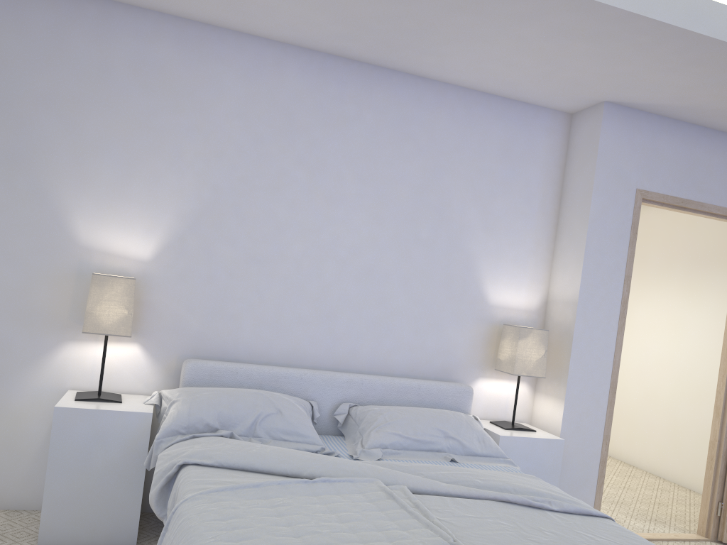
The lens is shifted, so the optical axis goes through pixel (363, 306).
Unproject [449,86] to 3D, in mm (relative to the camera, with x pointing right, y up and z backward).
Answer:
(491, 1249, -3579)

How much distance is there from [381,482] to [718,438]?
8.92ft

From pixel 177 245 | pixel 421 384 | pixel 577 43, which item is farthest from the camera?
pixel 421 384

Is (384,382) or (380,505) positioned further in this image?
(384,382)

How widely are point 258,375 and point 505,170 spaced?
6.10ft

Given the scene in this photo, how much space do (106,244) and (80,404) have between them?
0.80 m

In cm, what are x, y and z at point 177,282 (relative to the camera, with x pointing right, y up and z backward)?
(-94, 12, -320)

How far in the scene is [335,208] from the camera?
135 inches

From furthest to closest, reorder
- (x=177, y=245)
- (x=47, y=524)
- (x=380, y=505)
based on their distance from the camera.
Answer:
(x=177, y=245)
(x=47, y=524)
(x=380, y=505)

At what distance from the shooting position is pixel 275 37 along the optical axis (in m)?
3.24

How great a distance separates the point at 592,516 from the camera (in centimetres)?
241

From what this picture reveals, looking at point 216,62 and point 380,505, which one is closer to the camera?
point 380,505

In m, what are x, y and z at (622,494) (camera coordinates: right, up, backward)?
(1.96, -1.43, -4.76)

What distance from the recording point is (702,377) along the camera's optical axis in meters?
5.23

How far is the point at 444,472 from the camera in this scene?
2.56 meters

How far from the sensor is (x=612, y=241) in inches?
142

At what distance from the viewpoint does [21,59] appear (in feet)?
9.64

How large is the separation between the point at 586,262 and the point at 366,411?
151 centimetres

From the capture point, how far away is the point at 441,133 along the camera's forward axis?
3.58 metres

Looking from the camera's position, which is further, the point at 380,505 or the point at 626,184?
the point at 626,184

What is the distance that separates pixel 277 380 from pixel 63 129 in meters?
1.59

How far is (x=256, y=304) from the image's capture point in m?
3.32

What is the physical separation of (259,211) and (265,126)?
44cm
